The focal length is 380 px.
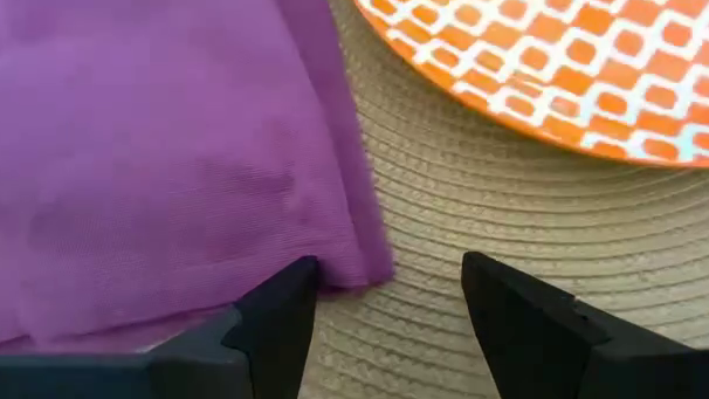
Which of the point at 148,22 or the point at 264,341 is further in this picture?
the point at 148,22

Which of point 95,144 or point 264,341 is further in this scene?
point 95,144

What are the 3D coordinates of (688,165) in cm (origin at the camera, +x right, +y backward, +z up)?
(9.4, -10.4, 1.0)

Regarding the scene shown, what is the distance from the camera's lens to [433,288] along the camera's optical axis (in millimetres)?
114

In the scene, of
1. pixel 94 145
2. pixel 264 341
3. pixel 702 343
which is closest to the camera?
pixel 264 341

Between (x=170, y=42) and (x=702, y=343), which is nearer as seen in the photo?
(x=702, y=343)

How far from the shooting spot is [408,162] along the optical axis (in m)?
0.128

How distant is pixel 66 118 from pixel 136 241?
2.09 inches

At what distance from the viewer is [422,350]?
0.109 meters

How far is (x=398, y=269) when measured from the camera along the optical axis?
0.116m

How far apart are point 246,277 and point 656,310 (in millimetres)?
122

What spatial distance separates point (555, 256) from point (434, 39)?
0.081 metres

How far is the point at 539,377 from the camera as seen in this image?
0.068 metres

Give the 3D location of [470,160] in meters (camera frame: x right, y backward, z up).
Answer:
(0.039, -0.127, 0.013)

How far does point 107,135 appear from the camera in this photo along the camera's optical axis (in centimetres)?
12.7

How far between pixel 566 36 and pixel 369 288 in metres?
0.113

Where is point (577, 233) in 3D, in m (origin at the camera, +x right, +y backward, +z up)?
(0.070, -0.117, -0.011)

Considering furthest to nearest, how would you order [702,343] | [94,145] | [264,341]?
[94,145]
[702,343]
[264,341]

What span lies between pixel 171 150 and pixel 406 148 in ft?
0.253

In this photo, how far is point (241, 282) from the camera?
0.115 m

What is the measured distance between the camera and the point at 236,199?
0.385ft

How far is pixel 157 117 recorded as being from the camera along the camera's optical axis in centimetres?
12.8

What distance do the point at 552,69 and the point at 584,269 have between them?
6.8 centimetres
